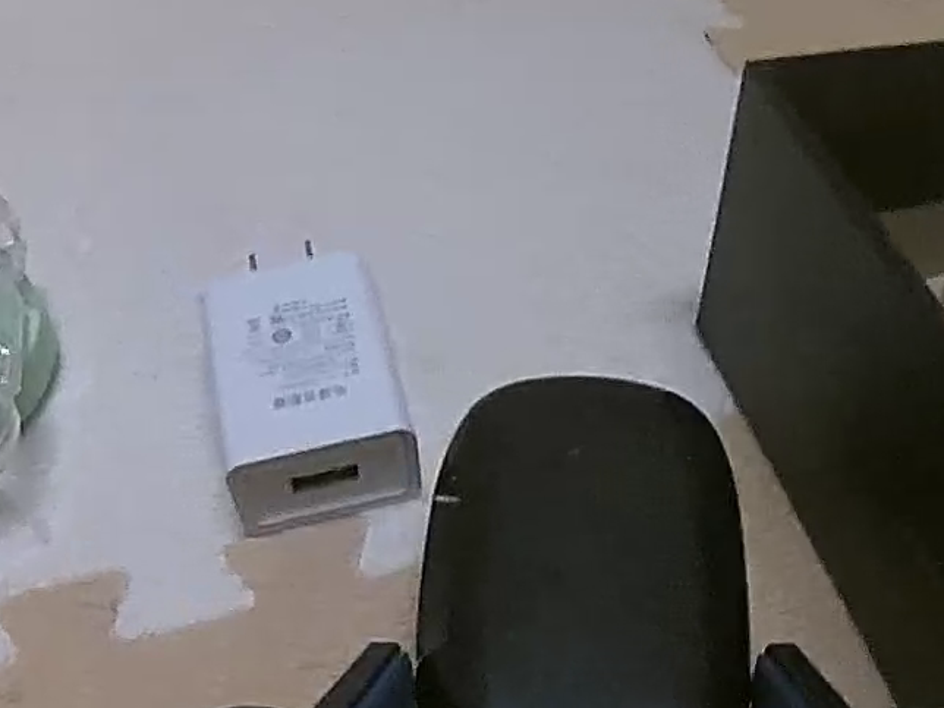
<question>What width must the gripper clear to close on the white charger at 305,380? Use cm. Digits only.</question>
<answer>3.4</answer>
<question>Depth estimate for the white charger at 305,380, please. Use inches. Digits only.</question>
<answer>7.8</answer>
